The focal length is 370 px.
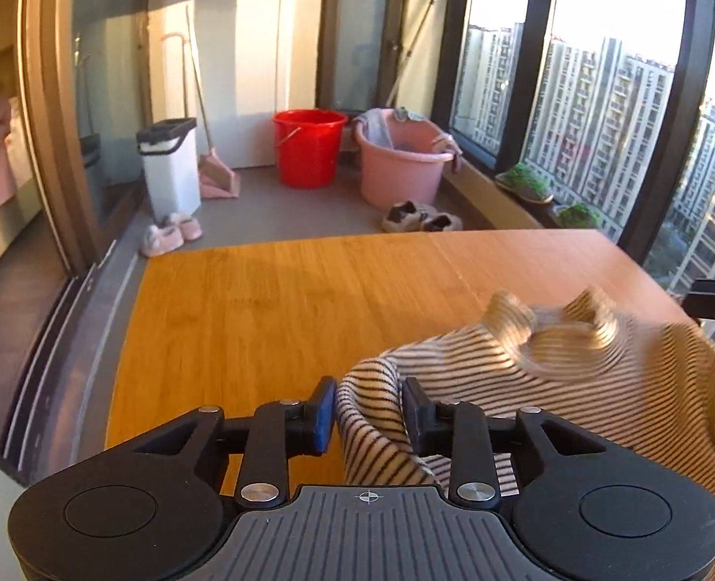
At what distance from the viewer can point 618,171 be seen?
812mm

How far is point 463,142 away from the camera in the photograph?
1653 millimetres

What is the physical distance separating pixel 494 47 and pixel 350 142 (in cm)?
83.0

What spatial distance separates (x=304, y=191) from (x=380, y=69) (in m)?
0.77

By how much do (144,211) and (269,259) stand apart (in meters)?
1.35

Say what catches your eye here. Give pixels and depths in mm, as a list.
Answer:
- wooden table (268, 317): 227 mm
- red bucket (310, 147): 1450 mm
- white bin (170, 167): 1116 mm
- pink tub (403, 162): 1302 mm

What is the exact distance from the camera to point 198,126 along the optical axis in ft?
4.73

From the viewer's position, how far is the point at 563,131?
101.4 cm

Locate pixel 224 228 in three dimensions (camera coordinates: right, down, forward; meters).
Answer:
(-0.498, -0.232, 1.290)

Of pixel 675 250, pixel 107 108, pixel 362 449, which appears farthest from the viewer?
pixel 107 108

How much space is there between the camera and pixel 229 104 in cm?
153.1

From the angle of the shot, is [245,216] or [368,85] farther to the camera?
[368,85]

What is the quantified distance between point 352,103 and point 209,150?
2.503ft

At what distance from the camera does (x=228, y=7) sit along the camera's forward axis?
3.979 feet

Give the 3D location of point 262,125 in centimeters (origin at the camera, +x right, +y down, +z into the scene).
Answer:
(-47.4, -82.4, 164.5)

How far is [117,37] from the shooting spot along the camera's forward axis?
1.06 meters

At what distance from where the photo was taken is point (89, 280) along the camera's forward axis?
90.4 cm

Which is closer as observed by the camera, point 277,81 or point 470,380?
point 470,380
